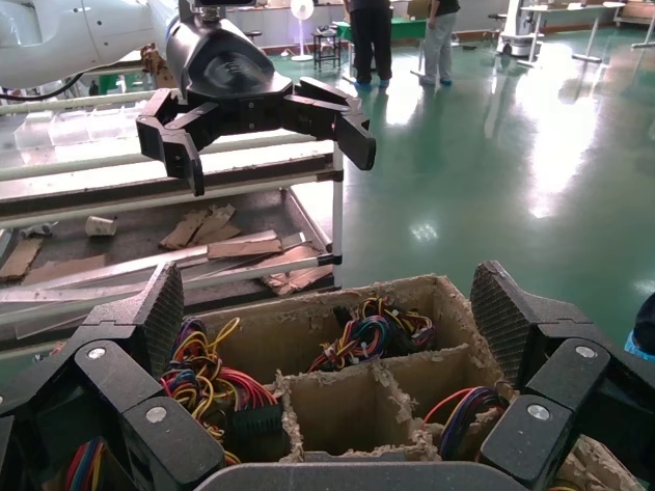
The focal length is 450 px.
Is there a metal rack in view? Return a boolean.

true

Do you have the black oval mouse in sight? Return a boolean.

false

